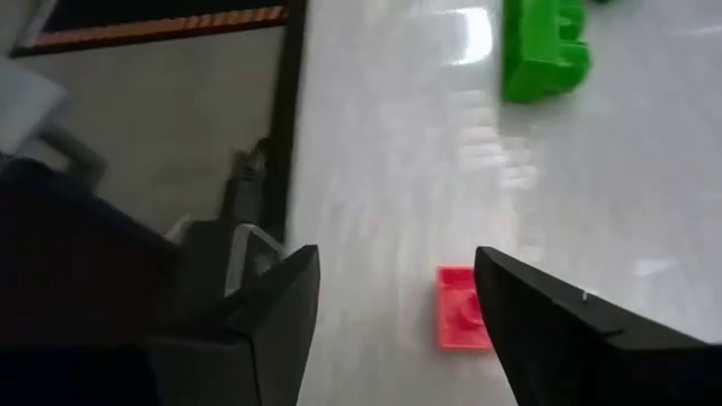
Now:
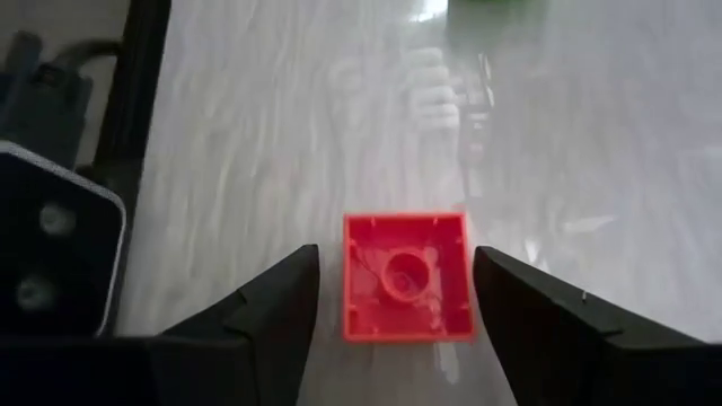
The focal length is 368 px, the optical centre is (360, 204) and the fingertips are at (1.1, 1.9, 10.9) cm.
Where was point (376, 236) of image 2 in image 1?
[459, 281]
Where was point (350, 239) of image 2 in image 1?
[443, 283]
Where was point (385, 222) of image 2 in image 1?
[465, 272]
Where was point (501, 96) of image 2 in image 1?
[545, 172]
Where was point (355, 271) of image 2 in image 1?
[446, 304]
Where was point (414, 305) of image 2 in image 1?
[483, 324]
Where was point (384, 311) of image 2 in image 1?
[463, 331]
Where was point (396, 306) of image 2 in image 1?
[471, 327]
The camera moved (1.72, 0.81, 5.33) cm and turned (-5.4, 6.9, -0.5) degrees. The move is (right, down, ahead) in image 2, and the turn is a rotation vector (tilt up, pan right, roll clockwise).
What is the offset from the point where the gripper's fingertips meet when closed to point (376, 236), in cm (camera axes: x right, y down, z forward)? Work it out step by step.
In image 1: (459, 281)
Lens distortion: small
With the camera's turn undone = (459, 281) rotated by (5.4, -6.9, 0.5) degrees = (411, 245)
Disparity in x = 411 - 376 = 35 px
Pixels from centre = 411 - 360 = 51 px
Depth = (focal length * move right - pixels from centre * move ahead) / disparity = (368 * 1.72 - 51 * 5.33) / 35 = (632.96 - 271.83) / 35 = 361.13 / 35 = 10.3 cm
Right of the camera = (x - centre x) * depth / focal length = (376 - 360) * 10.3 / 368 = 0.4 cm
Down from the camera = (y - centre y) * depth / focal length = (236 - 204) * 10.3 / 368 = 0.9 cm
From the fingertips = (right, down, depth) - fingertips = (0.4, 0.9, 10.3) - (1.1, 1.9, 10.9) = (-0.7, -1.0, -0.6) cm
Is that point where the fingertips would close? maybe
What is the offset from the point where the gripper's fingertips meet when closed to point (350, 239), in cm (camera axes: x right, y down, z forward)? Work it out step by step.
In image 1: (443, 283)
Lens distortion: small
With the camera's turn undone = (443, 283) rotated by (5.4, -6.9, 0.5) degrees = (396, 247)
Disparity in x = 396 - 350 = 46 px
Pixels from centre = 396 - 360 = 36 px
Depth = (focal length * move right - pixels from centre * move ahead) / disparity = (368 * 1.72 - 36 * 5.33) / 46 = (632.96 - 191.88) / 46 = 441.08 / 46 = 9.6 cm
Right of the camera = (x - centre x) * depth / focal length = (350 - 360) * 9.6 / 368 = -0.3 cm
Down from the camera = (y - centre y) * depth / focal length = (239 - 204) * 9.6 / 368 = 0.9 cm
From the fingertips = (right, down, depth) - fingertips = (-0.3, 0.9, 9.6) - (1.1, 1.9, 10.9) = (-1.4, -1.0, -1.3) cm
Is that point where the fingertips would close? maybe
